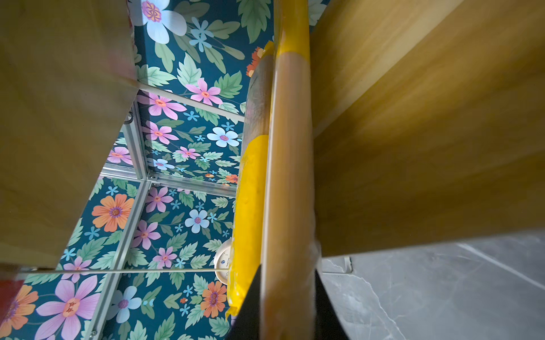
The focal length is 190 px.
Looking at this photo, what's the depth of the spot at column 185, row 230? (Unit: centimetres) Approximately 74.3 centimetres
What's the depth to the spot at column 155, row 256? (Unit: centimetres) Approximately 66.5 centimetres
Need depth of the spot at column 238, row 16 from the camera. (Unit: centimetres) Approximately 28.8 centimetres
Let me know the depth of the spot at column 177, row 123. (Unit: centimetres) Approximately 48.9 centimetres
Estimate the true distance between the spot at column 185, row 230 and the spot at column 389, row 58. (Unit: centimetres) Approximately 83.4 centimetres
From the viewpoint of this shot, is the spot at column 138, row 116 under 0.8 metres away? Yes
